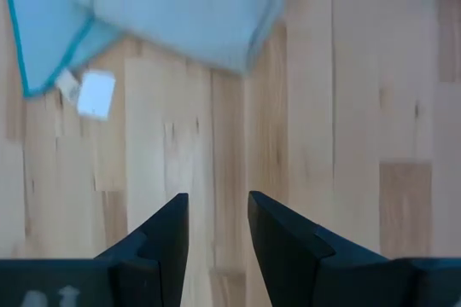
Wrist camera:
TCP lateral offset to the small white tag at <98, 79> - left: 11.6 centimeters
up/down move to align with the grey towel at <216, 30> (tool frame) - up: 8.2 centimeters
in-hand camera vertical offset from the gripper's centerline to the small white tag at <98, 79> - up: 3.1 centimeters
